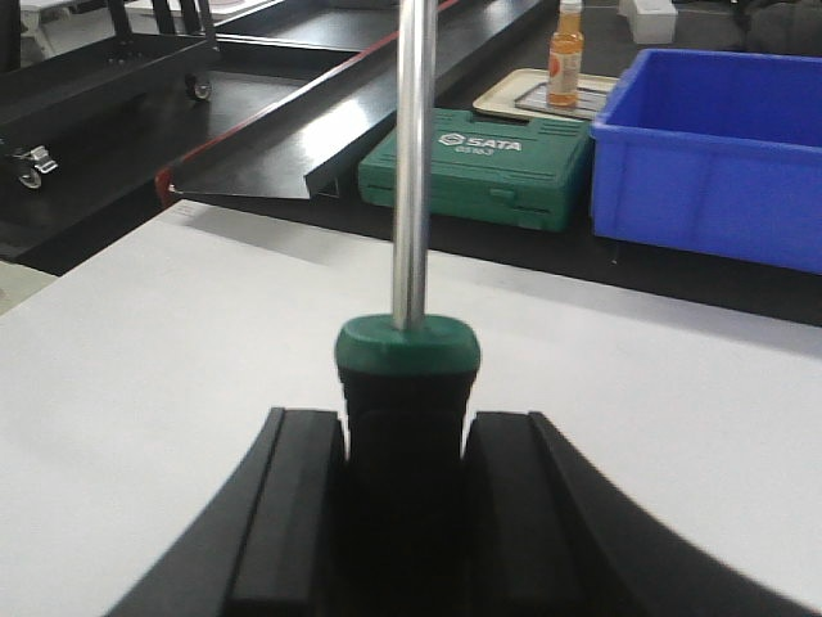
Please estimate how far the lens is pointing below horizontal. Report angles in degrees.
38 degrees

